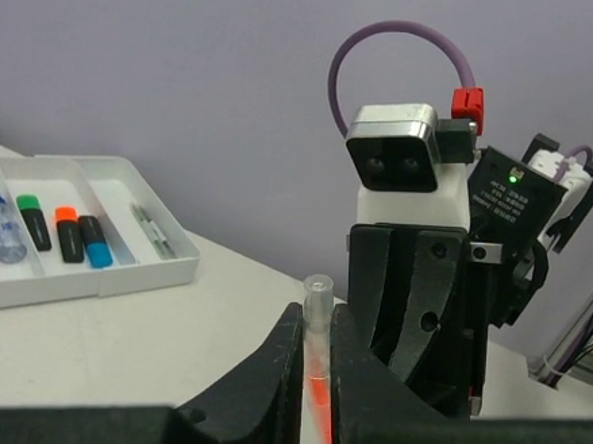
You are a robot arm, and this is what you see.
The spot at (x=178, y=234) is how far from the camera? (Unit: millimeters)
762
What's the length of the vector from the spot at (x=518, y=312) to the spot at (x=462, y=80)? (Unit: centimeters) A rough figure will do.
19
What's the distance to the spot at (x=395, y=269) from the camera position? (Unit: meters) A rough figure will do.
0.26
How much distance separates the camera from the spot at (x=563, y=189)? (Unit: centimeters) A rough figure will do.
30
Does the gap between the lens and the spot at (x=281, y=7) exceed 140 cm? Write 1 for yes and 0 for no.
0
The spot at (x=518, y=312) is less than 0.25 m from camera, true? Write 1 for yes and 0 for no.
0
